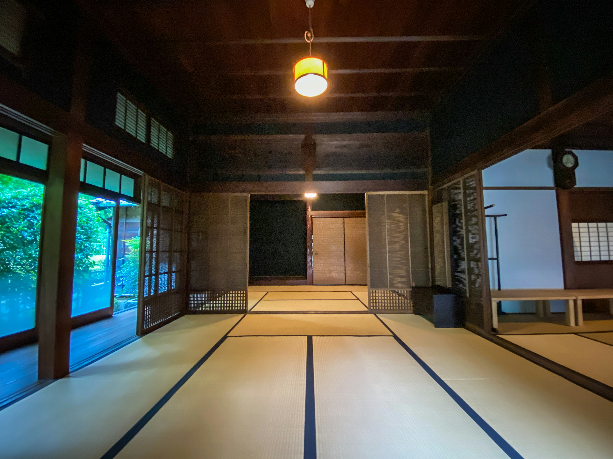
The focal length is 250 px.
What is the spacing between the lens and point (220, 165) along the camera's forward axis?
418cm

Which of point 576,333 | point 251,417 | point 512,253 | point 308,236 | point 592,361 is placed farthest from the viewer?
point 308,236

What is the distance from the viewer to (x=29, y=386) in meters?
1.82

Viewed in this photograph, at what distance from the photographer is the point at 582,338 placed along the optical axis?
2.72m

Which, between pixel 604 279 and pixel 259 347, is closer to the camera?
pixel 259 347

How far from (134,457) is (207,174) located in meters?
3.70

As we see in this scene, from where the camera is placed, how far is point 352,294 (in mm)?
5695

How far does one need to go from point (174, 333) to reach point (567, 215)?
20.1ft

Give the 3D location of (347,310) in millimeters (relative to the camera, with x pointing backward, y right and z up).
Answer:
(-4117, 689, -1355)

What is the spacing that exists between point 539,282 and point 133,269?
294 inches

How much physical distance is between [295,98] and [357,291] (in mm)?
4575

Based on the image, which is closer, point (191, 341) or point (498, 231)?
point (191, 341)

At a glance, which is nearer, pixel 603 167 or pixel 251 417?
pixel 251 417

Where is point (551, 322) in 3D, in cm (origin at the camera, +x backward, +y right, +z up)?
(-338, 336, -127)

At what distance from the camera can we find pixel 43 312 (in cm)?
194

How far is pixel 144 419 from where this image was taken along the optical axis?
145cm

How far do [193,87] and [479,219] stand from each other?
13.5 ft

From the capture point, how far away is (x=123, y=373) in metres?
2.05

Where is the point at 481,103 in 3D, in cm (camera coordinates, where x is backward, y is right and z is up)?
(-282, 199, 144)

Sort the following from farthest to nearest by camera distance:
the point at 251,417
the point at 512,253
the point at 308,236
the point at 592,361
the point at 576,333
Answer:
the point at 308,236
the point at 512,253
the point at 576,333
the point at 592,361
the point at 251,417

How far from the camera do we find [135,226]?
18.0 feet

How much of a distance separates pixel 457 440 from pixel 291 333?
1.95 m

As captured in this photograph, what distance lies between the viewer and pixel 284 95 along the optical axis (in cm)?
360
